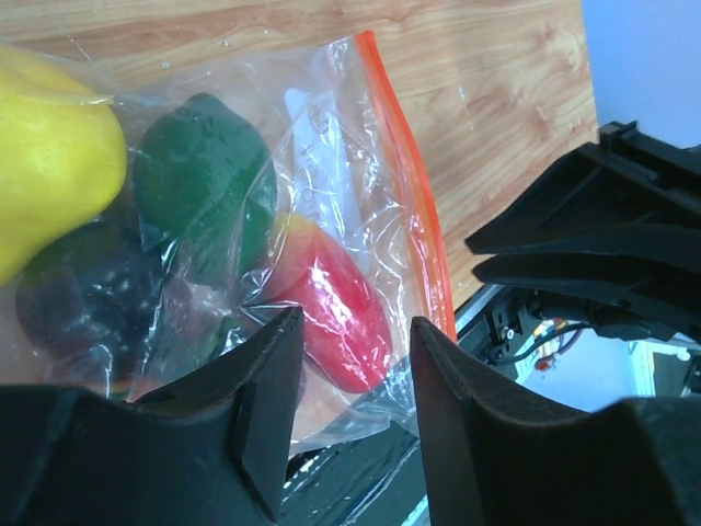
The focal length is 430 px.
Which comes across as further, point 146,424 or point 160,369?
point 160,369

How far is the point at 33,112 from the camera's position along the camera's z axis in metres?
0.138

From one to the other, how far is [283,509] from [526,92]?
460 millimetres

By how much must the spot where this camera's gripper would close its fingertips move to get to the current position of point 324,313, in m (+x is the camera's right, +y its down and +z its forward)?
(-0.017, 0.007, 0.082)

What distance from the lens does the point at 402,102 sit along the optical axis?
34.1 cm

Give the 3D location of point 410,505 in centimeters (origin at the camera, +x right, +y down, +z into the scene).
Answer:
(4.6, 20.8, 37.0)

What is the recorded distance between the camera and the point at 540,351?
0.510 meters

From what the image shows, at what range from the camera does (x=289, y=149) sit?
0.894 feet

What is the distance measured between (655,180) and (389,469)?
28.2cm

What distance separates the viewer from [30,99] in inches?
5.44

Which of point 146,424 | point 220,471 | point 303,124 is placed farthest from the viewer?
point 303,124

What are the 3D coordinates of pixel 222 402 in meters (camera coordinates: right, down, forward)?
(-0.022, 0.022, 0.069)

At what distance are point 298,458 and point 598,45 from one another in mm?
660

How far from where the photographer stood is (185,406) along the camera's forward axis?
2.57 inches

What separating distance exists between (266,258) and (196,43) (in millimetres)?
128

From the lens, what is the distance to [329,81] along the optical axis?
0.961ft

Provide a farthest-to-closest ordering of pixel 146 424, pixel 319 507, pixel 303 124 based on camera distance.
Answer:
pixel 319 507 → pixel 303 124 → pixel 146 424

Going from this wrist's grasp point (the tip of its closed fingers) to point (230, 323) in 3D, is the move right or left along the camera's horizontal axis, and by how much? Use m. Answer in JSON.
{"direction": "left", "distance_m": 0.060}

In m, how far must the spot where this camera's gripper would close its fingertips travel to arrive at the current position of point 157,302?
0.090

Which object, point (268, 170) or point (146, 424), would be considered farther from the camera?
point (268, 170)

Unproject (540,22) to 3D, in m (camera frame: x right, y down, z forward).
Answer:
(0.205, -0.274, 0.474)

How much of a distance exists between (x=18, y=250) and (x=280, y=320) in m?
0.100

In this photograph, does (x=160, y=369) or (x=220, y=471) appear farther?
(x=160, y=369)

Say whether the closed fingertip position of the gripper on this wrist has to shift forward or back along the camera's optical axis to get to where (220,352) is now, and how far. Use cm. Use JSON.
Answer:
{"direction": "forward", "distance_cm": 5.4}

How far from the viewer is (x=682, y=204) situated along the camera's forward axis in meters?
0.181

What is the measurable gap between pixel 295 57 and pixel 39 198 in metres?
0.187

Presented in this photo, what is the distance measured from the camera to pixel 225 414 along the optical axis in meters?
0.066
